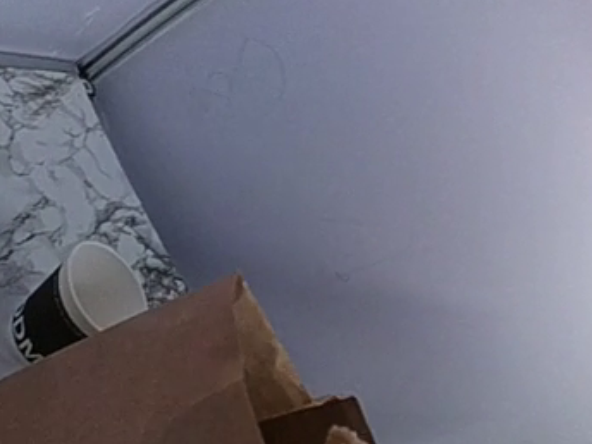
depth difference (the spot at pixel x=584, y=367 farther than the spot at pixel x=62, y=288) (centimetres) = 28.7
estimated depth of the spot at pixel x=522, y=11 (centimetres) = 67.0
the spot at pixel x=358, y=6 to the spot at pixel x=532, y=329 straight line (centimetres) = 49.1
the spot at pixel x=489, y=129 distance from viewpoint (centimetres) = 70.4
distance camera to the spot at pixel x=532, y=329 (centimetres) = 72.4
straight-line distance the spot at pixel x=474, y=376 to the spot at pixel x=522, y=11 (centimetres) = 49.6
